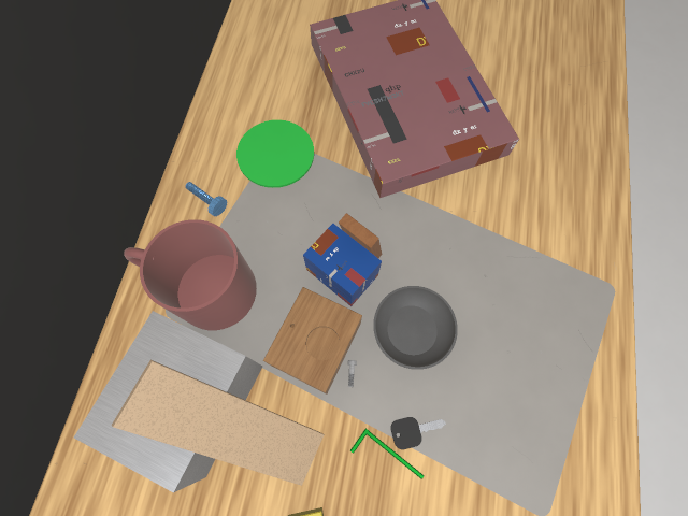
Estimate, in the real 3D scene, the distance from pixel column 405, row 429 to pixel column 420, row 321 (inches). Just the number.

4.3

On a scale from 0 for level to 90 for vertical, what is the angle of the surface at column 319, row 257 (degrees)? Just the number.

0

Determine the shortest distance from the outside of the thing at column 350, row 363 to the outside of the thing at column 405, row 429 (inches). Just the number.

2.0

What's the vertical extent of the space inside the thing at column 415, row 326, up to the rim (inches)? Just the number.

0.8

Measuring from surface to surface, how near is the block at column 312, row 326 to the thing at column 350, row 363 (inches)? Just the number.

0.2

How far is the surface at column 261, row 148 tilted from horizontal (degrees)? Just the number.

0

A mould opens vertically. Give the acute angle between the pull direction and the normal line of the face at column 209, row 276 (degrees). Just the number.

0

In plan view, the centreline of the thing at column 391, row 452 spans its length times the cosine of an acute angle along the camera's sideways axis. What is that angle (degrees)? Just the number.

37

